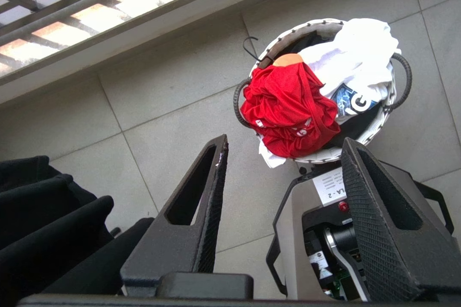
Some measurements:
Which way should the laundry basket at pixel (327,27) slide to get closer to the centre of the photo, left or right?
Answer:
left
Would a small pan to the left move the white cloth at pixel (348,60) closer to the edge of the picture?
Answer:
yes
